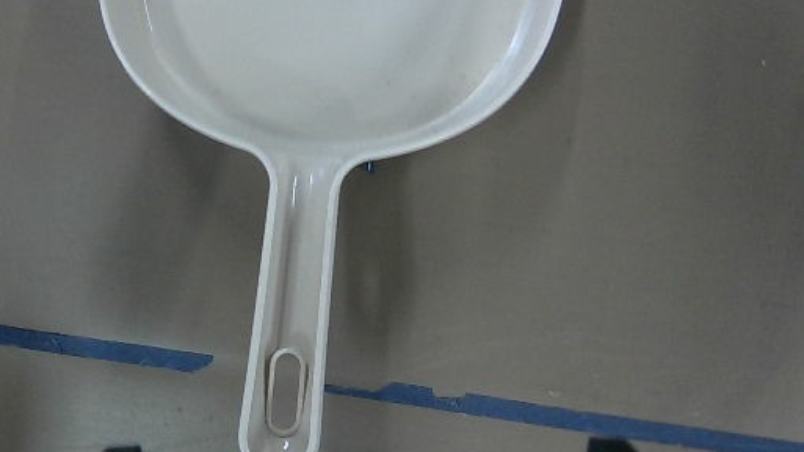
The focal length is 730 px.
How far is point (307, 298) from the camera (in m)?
0.298
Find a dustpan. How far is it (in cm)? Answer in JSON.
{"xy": [331, 14], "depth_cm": 37.8}
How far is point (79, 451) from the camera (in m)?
0.372
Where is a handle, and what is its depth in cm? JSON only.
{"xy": [282, 391], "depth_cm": 29.0}
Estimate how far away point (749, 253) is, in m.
0.355
